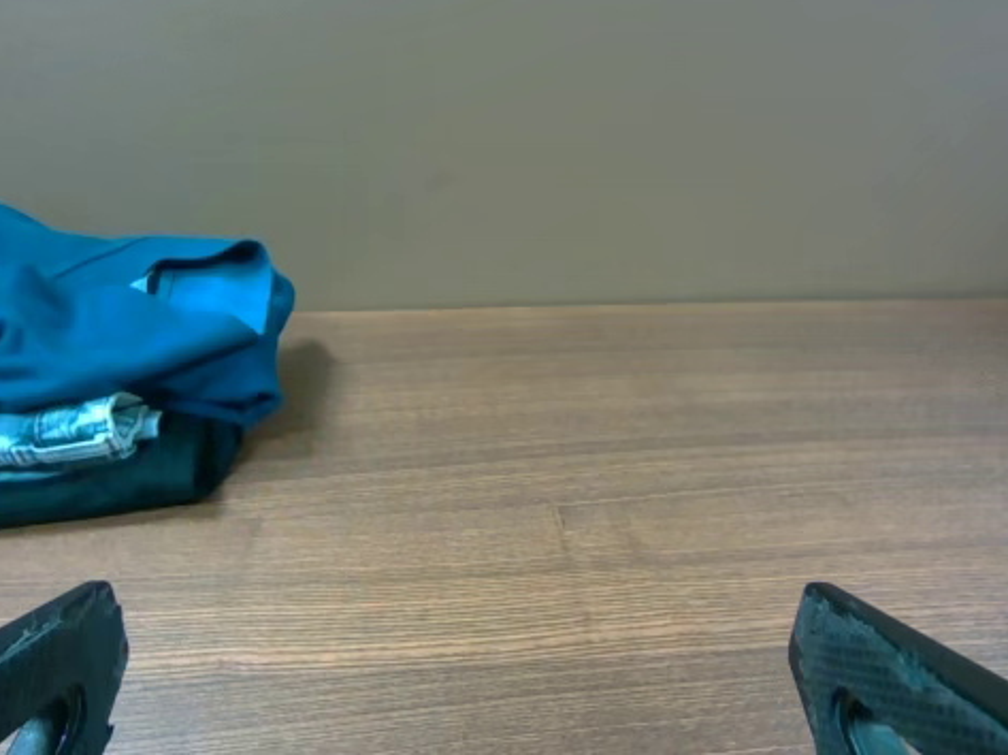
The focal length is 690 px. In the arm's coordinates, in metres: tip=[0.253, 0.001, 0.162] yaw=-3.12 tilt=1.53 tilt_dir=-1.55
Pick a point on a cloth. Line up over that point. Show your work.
Cloth: at (9, 327)
Spot straight below the gripper: below the image
Offset right in the image ≈ -0.239 m
Offset up in the image ≈ 0.262 m
Image right, in the arm's axes = (cos(yaw), sin(yaw)) = (cos(-3.12), sin(-3.12)) = (-1.000, -0.022)
Image up, in the arm's axes = (-sin(yaw), cos(yaw)) = (0.022, -1.000)
Move = offset right * image right + offset up * image up = -0.239 * (-1.000, -0.022) + 0.262 * (0.022, -1.000) = (0.245, -0.257) m
Goal = tip + move = (0.253, 0.001) + (0.245, -0.257) = (0.498, -0.256) m
Distance to move = sqrt(0.245^2 + (-0.257)^2) = 0.355 m
Lined up before the move (within 0.02 m)? 0.355 >= 0.02, so no
